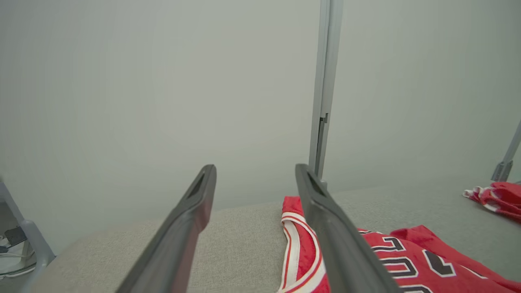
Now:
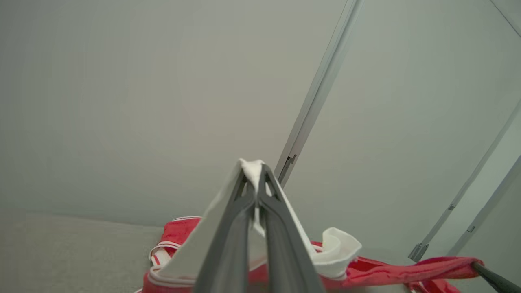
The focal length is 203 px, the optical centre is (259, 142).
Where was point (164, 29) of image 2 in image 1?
[170, 49]
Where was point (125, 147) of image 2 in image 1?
[182, 154]
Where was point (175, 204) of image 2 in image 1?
[237, 187]
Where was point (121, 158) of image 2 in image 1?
[182, 164]
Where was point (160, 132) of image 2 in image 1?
[202, 133]
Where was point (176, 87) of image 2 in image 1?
[199, 92]
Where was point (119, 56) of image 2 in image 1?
[148, 86]
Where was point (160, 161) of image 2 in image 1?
[212, 156]
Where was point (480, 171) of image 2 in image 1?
out of view
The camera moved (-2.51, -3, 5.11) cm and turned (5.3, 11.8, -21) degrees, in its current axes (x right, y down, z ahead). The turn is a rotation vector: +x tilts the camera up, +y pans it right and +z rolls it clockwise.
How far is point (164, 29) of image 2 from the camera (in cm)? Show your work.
In image 1: (170, 49)
Lens distortion: small
Corrected for the turn = (170, 49) rotated by (-5.3, -11.8, 21) degrees = (161, 28)
Shift in x = 161 - 164 = -3 px, too small to triangulate
Depth by eye ≈ 44.3 cm
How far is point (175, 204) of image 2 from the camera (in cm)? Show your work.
In image 1: (237, 187)
Lens distortion: small
Corrected for the turn = (237, 187) rotated by (-5.3, -11.8, 21) degrees = (173, 190)
Shift in y = 190 - 204 = -14 px
Pixels from centre = 190 - 142 = 48 px
Depth = (focal length × move down - pixels from centre × move ahead) / shift = (203 × (-3) - 48 × 5.11) / (-14) = (-609 - 245.28) / (-14) = -854.28 / (-14) = 61.0 cm
